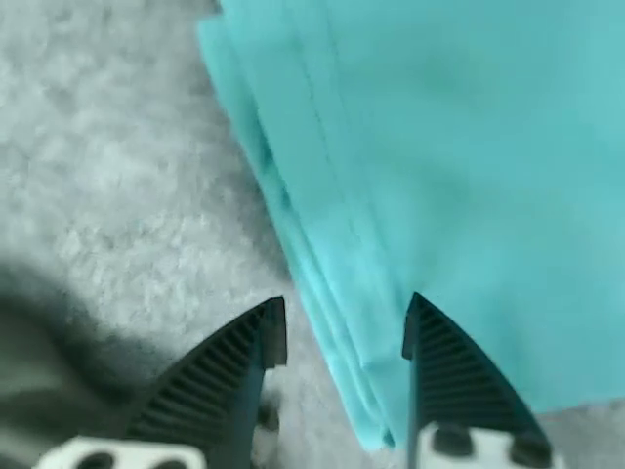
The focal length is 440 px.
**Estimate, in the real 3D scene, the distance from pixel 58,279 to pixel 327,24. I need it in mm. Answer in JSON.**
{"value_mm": 105}

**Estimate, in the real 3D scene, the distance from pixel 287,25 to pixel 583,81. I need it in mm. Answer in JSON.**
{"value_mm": 79}

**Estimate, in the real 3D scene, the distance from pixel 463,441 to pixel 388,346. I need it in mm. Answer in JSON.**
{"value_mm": 75}

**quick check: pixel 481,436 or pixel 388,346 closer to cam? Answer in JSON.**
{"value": "pixel 481,436"}

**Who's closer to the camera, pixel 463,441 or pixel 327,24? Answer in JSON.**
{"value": "pixel 463,441"}

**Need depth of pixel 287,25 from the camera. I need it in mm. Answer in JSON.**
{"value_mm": 105}

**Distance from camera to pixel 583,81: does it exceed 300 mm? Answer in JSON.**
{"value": false}

